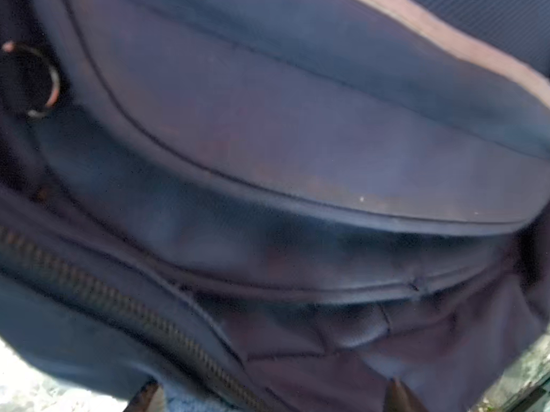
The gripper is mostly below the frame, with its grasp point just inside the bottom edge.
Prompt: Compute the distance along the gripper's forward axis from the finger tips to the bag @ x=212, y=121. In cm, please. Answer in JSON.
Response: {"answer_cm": 2.0}

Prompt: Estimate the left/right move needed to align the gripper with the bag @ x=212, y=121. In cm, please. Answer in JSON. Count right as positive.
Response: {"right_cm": -1.3}

